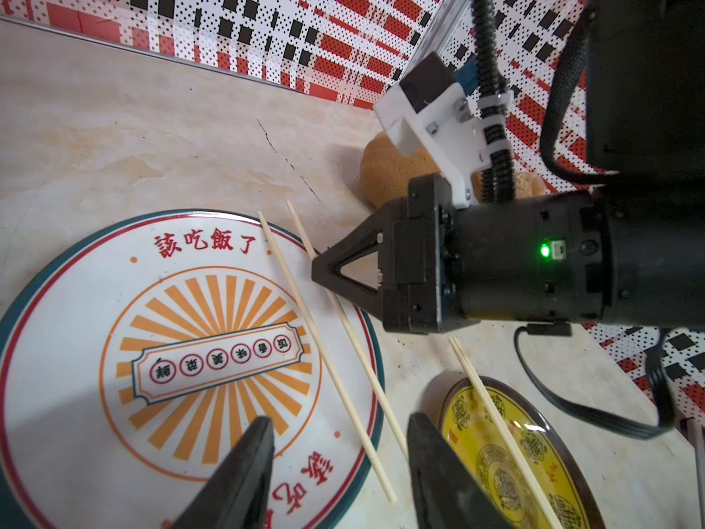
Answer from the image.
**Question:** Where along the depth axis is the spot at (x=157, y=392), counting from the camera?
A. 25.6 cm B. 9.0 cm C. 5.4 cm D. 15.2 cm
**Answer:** D. 15.2 cm

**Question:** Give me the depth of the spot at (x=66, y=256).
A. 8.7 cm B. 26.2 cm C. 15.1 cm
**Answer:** C. 15.1 cm

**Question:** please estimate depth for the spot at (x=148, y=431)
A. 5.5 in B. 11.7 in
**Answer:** A. 5.5 in

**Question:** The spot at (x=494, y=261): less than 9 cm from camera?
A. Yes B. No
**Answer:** B. No

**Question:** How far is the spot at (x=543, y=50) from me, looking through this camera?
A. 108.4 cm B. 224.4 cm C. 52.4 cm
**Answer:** C. 52.4 cm

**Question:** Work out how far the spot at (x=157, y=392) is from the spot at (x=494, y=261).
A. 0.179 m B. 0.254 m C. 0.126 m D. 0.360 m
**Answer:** A. 0.179 m

